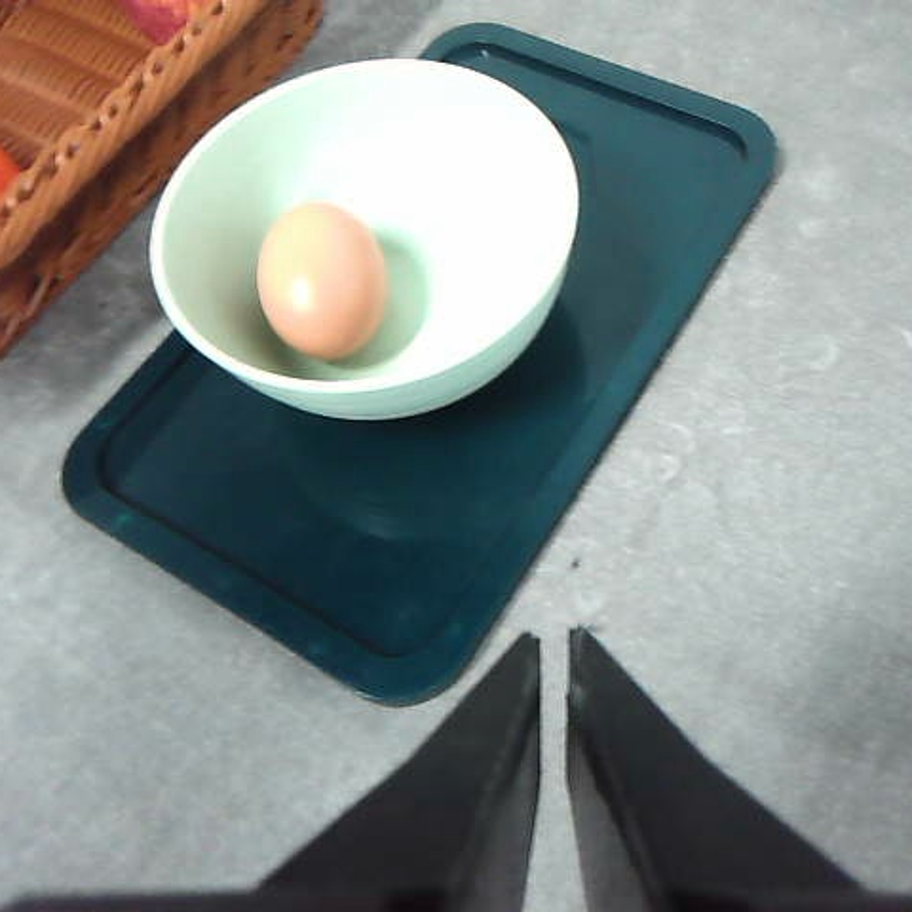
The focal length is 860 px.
**Please state which is bigger in real life, the bowl @ (432, 151) or the egg @ (322, 274).**
the bowl

**Tell me the move, in the camera's own directions (left/right, up/down, forward/back), that brings the tray @ (373, 542) to where the bowl @ (432, 151) is. Round it.**
right: 2 cm; up: 14 cm; forward: 2 cm

**Up or down: where is the egg @ (322, 274) in the image relative to the tray @ (373, 542)?**
up

